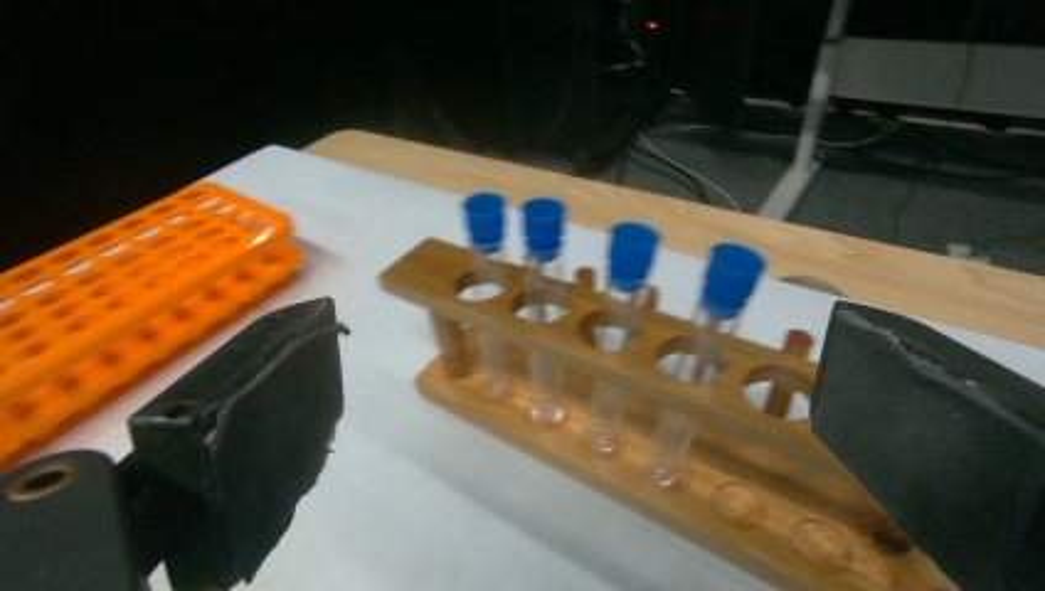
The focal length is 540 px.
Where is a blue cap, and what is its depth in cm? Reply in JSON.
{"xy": [738, 264], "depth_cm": 15.5}
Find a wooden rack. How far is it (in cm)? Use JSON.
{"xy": [767, 503], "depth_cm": 21.2}
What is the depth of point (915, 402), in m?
0.07
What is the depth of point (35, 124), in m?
0.88
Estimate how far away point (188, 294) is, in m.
0.32
